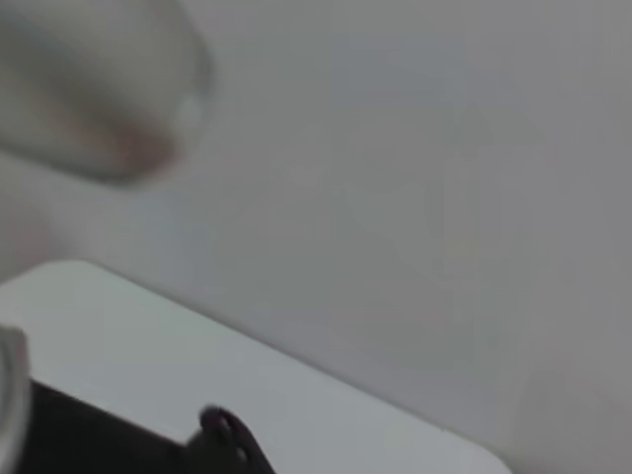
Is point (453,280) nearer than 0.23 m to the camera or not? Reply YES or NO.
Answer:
NO
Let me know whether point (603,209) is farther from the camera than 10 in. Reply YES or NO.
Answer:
YES
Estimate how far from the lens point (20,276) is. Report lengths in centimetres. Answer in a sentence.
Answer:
The z-distance from the camera to point (20,276) is 77.4 cm.
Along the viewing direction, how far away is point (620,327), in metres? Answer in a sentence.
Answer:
The camera is separated from point (620,327) by 0.468 m.
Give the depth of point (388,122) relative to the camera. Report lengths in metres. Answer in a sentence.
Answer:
Looking through the camera, point (388,122) is about 0.515 m away.
